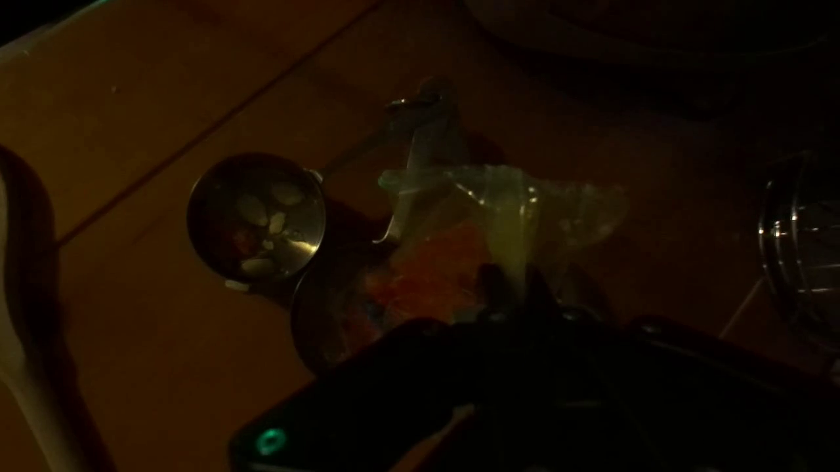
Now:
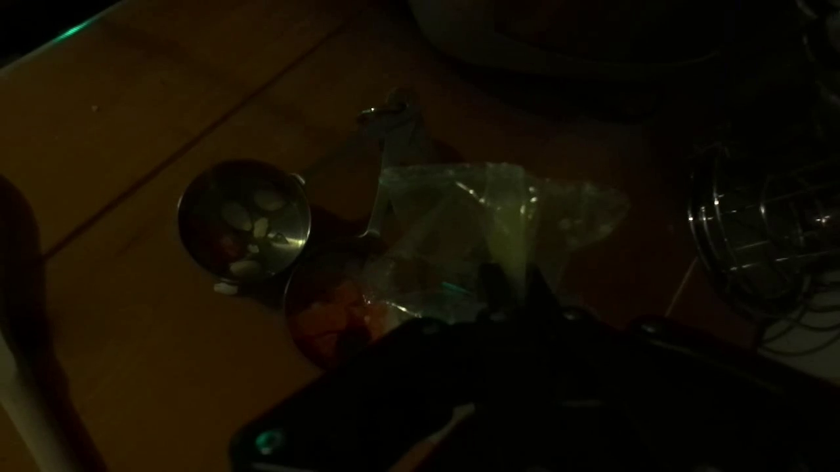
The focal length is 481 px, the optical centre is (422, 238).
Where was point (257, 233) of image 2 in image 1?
[273, 229]
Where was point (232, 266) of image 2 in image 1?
[244, 264]
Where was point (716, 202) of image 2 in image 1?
[794, 217]
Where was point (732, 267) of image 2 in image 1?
[800, 290]
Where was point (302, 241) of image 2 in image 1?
[317, 242]
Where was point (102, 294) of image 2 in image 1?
[113, 284]
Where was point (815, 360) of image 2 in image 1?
out of view
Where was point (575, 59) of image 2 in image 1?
[642, 47]
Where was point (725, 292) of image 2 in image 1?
[792, 318]
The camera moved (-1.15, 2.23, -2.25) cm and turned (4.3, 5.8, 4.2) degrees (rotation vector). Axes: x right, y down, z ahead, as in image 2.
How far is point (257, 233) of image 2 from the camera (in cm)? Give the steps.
Match in image 1: (273, 229)
Lens distortion: small
With the camera's turn undone = (273, 229) rotated by (-4.3, -5.8, -4.2) degrees = (218, 279)
Disparity in y = 279 - 233 = 46 px
Pixels from centre = 279 - 238 = 41 px
Depth = (focal length * move down - pixels from centre * move ahead) / disparity = (481 * 2.23 - 41 * (-2.25)) / 46 = (1072.63 - (-92.25)) / 46 = 1164.88 / 46 = 25.3 cm
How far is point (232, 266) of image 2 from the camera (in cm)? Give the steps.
Match in image 1: (244, 264)
Lens distortion: small
With the camera's turn undone = (244, 264) rotated by (-4.3, -5.8, -4.2) degrees = (188, 318)
Disparity in y = 318 - 266 = 52 px
Pixels from centre = 318 - 238 = 80 px
Depth = (focal length * move down - pixels from centre * move ahead) / disparity = (481 * 2.23 - 80 * (-2.25)) / 52 = (1072.63 - (-180)) / 52 = 1252.63 / 52 = 24.1 cm
